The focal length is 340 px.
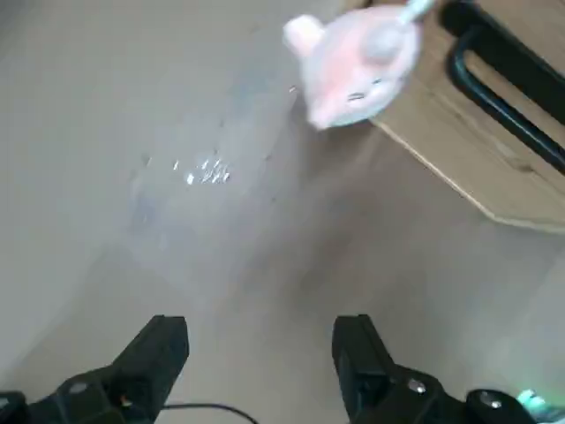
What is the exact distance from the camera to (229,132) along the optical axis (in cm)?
45.0

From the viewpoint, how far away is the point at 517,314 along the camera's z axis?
507 millimetres

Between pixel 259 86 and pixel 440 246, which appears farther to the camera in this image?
pixel 440 246

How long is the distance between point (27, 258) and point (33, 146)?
0.147m

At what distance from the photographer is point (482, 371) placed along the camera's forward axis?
51.2 centimetres

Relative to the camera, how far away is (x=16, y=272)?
1.463ft

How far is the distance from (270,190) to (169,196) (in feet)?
0.439

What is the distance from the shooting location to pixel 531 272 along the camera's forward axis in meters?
0.502

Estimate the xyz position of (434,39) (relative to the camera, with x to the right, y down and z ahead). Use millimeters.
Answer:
(108, -127, 244)

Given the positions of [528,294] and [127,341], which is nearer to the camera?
[127,341]

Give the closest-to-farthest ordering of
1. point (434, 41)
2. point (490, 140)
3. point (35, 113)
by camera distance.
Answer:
1. point (434, 41)
2. point (490, 140)
3. point (35, 113)

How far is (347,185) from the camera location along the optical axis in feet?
1.538

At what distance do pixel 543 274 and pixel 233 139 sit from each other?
493mm

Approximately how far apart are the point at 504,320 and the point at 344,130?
1.216 ft

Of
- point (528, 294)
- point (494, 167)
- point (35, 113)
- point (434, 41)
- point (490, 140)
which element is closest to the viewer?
point (434, 41)

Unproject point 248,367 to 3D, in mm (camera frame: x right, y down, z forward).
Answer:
(-52, 216, 483)

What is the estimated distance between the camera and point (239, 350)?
0.479 m

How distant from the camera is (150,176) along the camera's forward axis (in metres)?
0.448

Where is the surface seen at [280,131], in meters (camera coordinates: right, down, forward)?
(-0.007, -0.113, 0.455)

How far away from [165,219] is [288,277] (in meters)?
0.184

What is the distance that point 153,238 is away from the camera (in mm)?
456

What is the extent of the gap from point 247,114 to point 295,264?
0.212 meters
